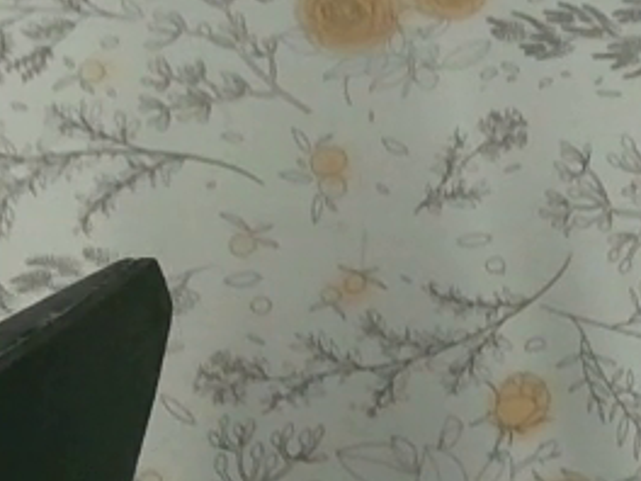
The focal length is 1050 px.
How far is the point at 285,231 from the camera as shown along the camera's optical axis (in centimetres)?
36.4

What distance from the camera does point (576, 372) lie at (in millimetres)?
340

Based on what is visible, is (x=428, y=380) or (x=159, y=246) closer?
(x=428, y=380)

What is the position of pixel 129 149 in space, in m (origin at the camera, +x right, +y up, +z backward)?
(-0.066, 0.033, -0.379)

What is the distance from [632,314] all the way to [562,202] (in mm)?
47

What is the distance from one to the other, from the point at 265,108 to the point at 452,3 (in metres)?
0.084

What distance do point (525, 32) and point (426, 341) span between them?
129 millimetres

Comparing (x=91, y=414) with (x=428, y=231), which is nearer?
(x=91, y=414)

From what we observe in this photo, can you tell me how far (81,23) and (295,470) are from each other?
185 millimetres

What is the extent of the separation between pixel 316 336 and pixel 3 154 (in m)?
0.128

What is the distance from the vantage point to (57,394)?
0.386 feet

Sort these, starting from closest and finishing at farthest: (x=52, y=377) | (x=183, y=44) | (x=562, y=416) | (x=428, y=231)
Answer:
(x=52, y=377), (x=562, y=416), (x=428, y=231), (x=183, y=44)

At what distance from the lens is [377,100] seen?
1.258 ft

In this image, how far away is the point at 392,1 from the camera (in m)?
0.401

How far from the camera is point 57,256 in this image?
0.364 m

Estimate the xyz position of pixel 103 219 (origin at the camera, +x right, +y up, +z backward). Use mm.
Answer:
(-72, 8, -369)

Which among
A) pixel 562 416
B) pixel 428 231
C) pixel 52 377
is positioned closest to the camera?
pixel 52 377

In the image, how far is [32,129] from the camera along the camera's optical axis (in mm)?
384

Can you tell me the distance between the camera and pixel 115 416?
0.446ft

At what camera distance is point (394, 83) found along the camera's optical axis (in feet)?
1.268

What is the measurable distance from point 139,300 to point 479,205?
0.235 m

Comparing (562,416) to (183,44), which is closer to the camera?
(562,416)

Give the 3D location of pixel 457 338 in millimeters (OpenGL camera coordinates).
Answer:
(46, -32, -347)
